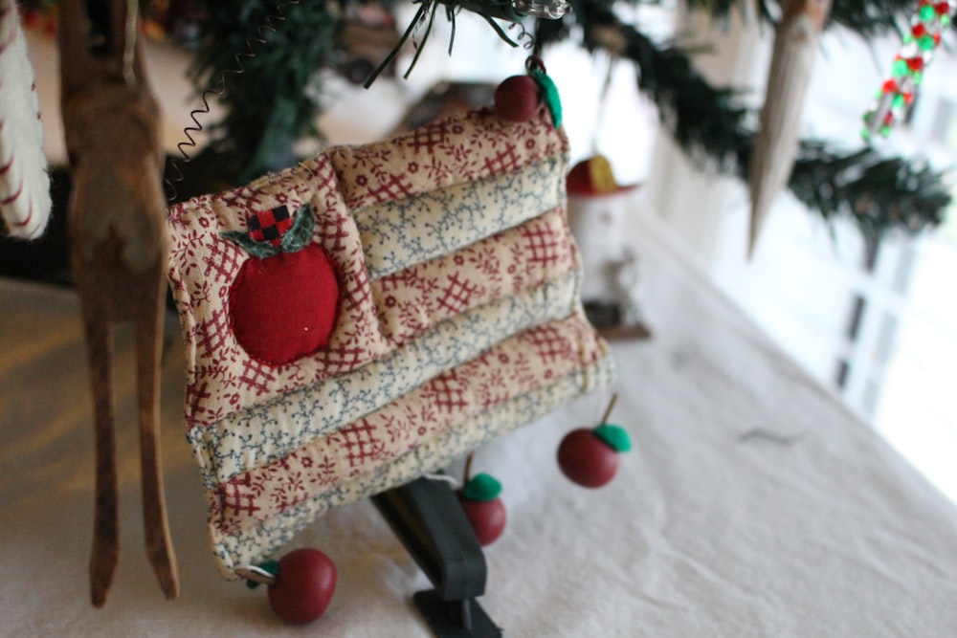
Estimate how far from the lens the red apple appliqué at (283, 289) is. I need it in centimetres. 32.6 centimeters
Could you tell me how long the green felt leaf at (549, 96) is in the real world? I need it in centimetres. 1.6 centimeters
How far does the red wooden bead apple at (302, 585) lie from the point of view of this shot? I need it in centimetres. 34.1 centimeters
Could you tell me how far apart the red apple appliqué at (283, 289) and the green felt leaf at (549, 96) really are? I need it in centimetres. 9.7 centimeters
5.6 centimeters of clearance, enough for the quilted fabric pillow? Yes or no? no
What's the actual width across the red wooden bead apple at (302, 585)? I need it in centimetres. 2.1 centimeters
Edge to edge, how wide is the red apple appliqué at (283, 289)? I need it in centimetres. 2.7 centimeters
